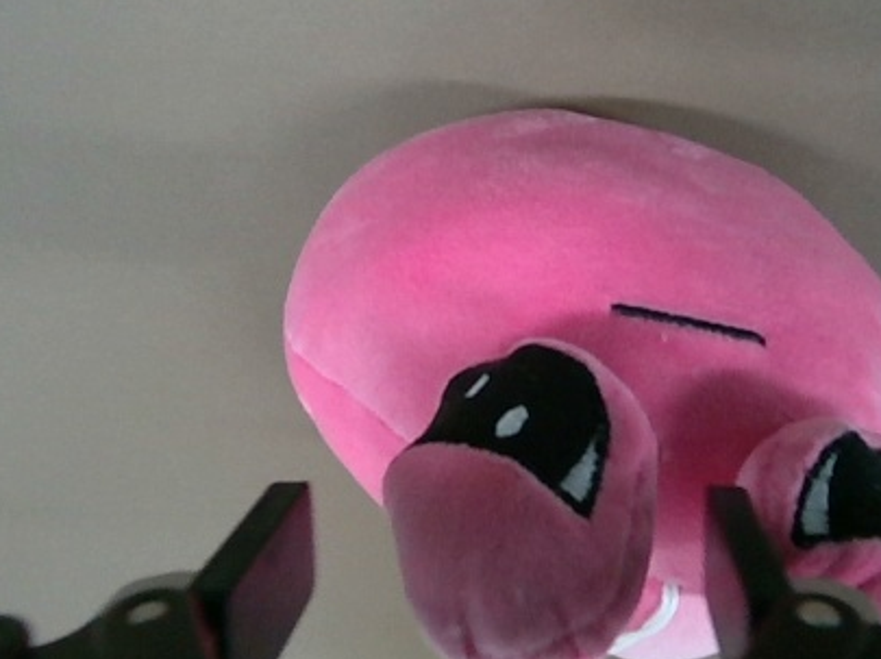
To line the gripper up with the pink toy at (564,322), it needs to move 0.011 metres to the right.
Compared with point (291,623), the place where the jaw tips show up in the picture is higher.
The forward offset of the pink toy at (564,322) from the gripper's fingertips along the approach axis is 0.019 metres.
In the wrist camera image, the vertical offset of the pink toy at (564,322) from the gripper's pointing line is 0.041 metres up.
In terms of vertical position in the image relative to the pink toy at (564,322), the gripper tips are further down.
